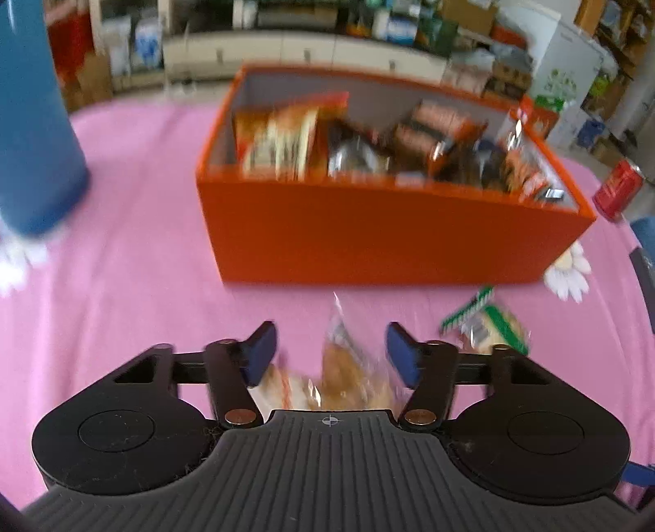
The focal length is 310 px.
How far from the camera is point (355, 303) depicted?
22.4 centimetres

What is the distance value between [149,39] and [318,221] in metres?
1.566

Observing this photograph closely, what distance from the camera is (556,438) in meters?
0.044

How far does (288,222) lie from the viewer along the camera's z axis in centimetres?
16.2

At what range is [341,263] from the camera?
0.649 ft

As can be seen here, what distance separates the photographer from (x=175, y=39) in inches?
38.83

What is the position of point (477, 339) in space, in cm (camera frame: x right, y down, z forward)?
(10.3, 5.9, 19.8)

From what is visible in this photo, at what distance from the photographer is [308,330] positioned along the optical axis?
0.207 m

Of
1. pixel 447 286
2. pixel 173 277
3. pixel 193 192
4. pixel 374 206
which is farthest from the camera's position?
pixel 193 192

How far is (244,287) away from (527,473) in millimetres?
207

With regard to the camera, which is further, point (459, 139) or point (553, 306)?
point (553, 306)

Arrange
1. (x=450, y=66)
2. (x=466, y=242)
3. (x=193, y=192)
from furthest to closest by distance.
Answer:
(x=450, y=66) → (x=193, y=192) → (x=466, y=242)

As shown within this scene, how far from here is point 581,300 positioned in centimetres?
26.4

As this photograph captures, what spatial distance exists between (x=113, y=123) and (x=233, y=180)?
36.6cm

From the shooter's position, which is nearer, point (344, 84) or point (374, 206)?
point (374, 206)

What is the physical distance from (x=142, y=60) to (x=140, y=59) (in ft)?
0.054

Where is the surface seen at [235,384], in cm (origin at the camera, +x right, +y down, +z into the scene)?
(-2.6, 3.4, 7.3)

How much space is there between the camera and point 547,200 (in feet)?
0.678

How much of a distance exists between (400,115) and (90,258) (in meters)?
0.329

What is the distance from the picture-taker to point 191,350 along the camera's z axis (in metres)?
0.185

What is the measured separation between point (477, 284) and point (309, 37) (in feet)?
4.420

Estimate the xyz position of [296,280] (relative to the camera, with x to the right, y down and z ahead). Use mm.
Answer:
(-26, 16, 213)

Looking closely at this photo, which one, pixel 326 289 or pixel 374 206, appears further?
pixel 326 289
